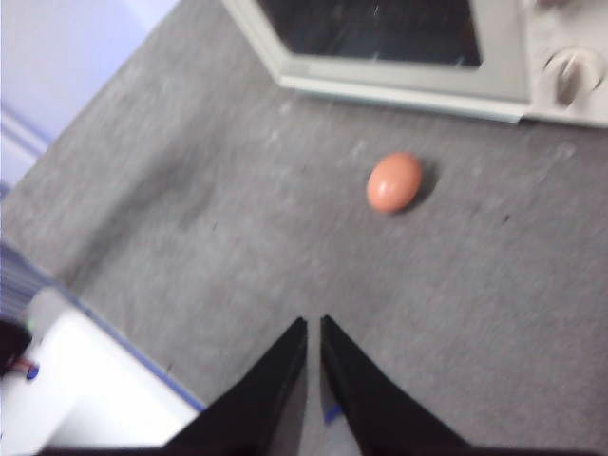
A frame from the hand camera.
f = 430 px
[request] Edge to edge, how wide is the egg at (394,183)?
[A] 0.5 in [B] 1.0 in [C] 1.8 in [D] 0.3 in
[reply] [C] 1.8 in
